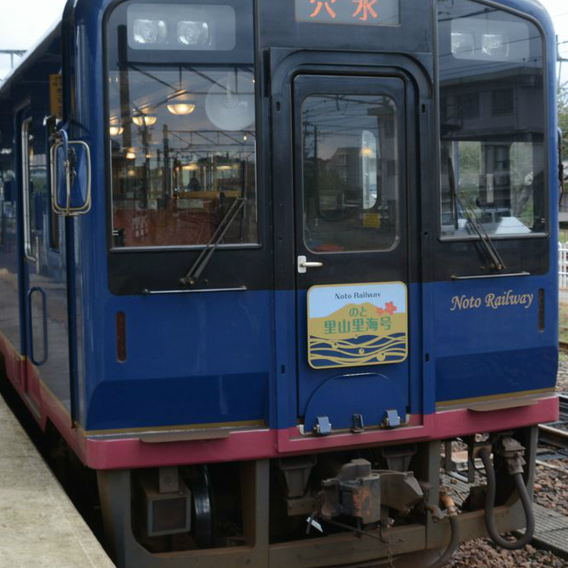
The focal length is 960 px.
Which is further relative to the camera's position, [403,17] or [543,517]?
[543,517]

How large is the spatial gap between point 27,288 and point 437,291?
2813 mm

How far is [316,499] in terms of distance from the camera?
177 inches

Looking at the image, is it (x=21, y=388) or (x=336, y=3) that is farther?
(x=21, y=388)

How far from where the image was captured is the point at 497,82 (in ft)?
15.5

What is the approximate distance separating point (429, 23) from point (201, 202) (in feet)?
4.57

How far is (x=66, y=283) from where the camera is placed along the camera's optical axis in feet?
15.0

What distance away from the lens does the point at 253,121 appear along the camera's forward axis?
4.26 metres

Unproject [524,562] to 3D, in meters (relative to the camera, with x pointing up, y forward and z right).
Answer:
(-1.69, 5.94, 1.46)

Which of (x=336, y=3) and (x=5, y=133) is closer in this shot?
(x=336, y=3)

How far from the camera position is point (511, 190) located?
4.86 metres

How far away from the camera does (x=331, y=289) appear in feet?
14.4

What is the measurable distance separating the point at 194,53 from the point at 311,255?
1038 mm

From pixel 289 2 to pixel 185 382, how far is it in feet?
5.76

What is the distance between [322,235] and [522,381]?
137 cm

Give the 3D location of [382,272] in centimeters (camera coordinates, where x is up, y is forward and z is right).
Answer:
(6, 449, 46)

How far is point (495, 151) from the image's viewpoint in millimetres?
4761

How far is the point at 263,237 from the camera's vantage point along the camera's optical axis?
169 inches

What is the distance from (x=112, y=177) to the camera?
413 cm

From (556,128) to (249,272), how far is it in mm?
1859

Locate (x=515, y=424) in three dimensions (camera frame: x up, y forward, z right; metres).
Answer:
(-0.71, 4.92, 1.17)
